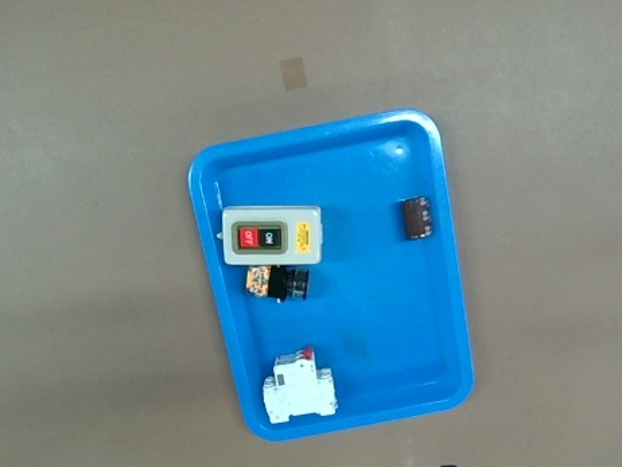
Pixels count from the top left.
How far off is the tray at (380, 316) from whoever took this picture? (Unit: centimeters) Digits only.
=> 60.5
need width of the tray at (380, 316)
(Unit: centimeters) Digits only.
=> 26.5
